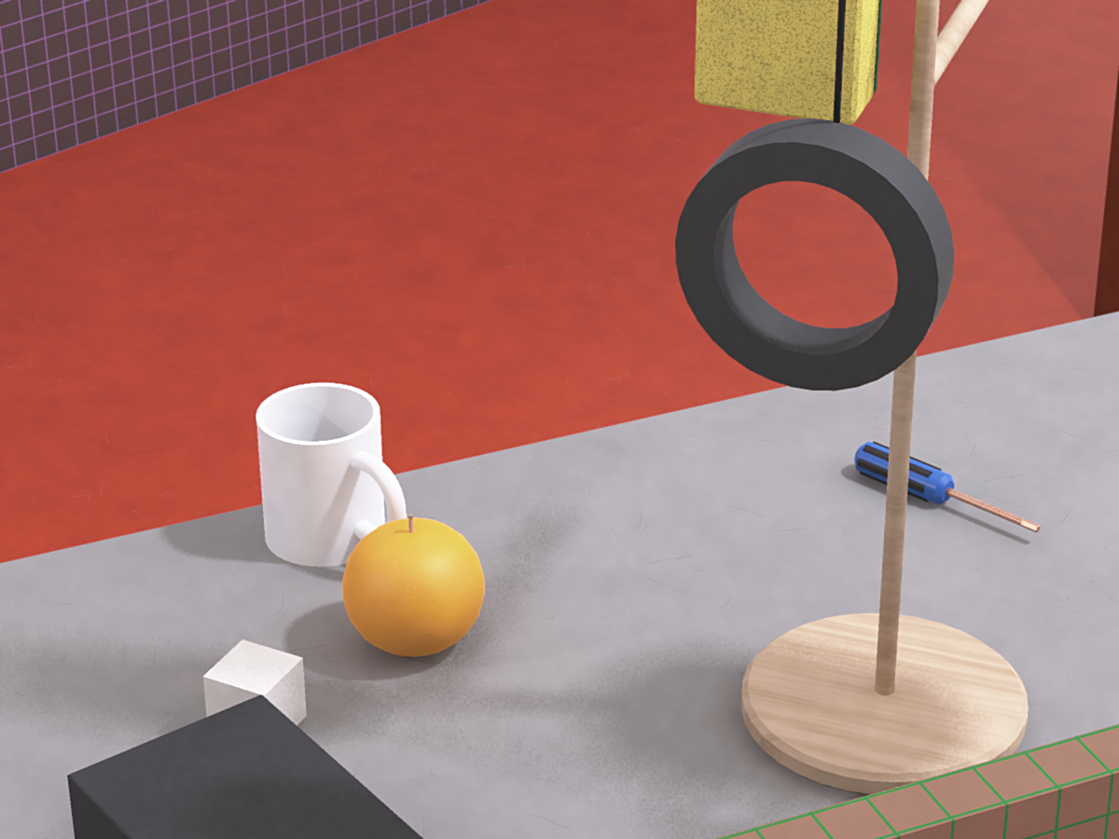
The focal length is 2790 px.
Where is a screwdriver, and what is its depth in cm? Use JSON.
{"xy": [925, 481], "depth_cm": 157.5}
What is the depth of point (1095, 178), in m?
4.16
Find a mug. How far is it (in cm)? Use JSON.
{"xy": [323, 473], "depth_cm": 150.2}
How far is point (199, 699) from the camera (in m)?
1.43
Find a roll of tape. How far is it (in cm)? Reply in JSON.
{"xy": [853, 176], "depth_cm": 107.7}
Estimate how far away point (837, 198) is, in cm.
410.8
